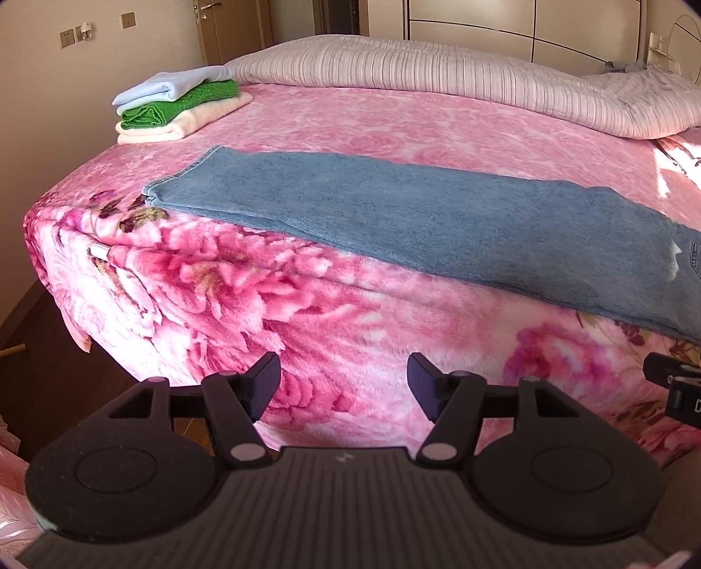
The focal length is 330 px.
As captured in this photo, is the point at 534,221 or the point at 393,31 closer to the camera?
the point at 534,221

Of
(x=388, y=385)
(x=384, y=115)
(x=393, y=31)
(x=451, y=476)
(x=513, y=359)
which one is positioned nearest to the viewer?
(x=451, y=476)

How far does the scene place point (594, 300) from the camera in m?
0.214

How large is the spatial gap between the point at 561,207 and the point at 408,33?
6.203ft

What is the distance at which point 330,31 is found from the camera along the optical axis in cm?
222.2

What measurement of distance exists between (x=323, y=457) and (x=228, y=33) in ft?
6.641

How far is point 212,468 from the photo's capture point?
0.054 m

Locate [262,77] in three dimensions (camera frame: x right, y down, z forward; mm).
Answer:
(-251, -627, 835)

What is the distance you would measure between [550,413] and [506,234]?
0.759 ft

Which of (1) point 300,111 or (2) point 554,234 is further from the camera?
(1) point 300,111

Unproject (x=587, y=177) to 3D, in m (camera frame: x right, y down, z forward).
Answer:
(0.405, -0.180, 0.421)

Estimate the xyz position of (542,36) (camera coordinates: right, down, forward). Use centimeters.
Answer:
(116.5, -147.1, 125.8)

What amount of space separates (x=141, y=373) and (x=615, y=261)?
647 millimetres

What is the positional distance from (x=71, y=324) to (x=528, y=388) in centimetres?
73.3

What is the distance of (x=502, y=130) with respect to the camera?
539 mm

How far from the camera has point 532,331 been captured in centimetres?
21.1

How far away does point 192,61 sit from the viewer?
130.7 cm

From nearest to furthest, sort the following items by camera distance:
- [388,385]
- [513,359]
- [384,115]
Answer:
[513,359] < [388,385] < [384,115]

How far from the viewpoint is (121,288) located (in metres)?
0.337

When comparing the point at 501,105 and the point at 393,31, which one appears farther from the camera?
the point at 393,31

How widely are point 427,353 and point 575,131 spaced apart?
0.741 metres

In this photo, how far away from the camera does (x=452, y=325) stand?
0.222 meters

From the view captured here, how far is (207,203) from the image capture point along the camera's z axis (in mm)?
323
